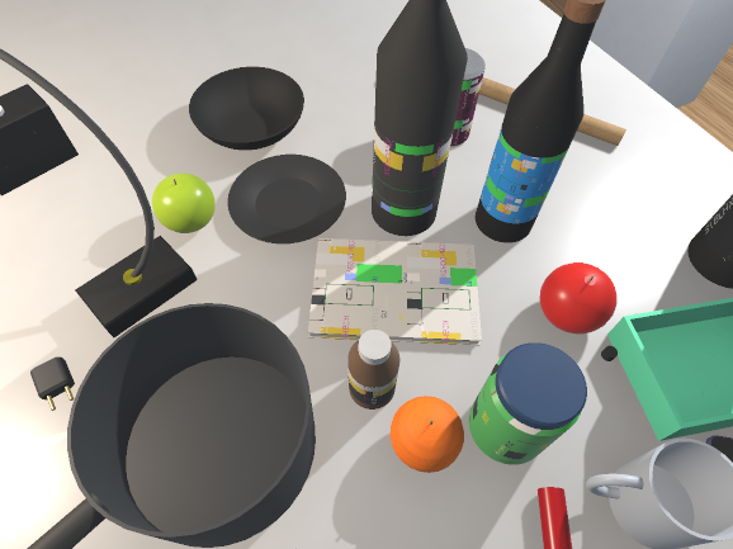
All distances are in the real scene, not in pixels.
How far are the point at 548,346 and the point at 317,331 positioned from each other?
25.3 cm

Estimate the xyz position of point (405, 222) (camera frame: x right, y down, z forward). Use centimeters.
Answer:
(4.9, -6.5, 65.7)

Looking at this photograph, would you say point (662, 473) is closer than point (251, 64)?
Yes

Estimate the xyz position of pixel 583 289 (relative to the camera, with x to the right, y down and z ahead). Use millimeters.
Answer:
(231, 16, 553)

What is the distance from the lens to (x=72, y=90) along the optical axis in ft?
2.72

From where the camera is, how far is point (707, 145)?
0.78 meters

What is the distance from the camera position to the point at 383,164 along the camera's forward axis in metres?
0.59

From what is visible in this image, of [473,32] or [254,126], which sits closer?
[254,126]

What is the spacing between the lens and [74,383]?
0.56 meters

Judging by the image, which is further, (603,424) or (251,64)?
(251,64)

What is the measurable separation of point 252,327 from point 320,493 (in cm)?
17.6

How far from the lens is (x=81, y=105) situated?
0.81 metres

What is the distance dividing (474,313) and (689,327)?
25.2cm

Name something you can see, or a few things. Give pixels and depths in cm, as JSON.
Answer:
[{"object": "bottle", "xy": [415, 109], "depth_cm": 51.0}, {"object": "plate", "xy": [287, 199], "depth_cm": 70.6}, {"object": "jar", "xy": [526, 403], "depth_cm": 42.7}, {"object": "bowl", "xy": [246, 107], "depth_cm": 80.5}]

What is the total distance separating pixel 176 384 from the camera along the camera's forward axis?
1.840ft

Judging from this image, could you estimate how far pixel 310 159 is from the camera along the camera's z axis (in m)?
0.73

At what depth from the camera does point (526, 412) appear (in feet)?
1.39

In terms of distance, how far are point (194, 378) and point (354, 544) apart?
9.43 inches
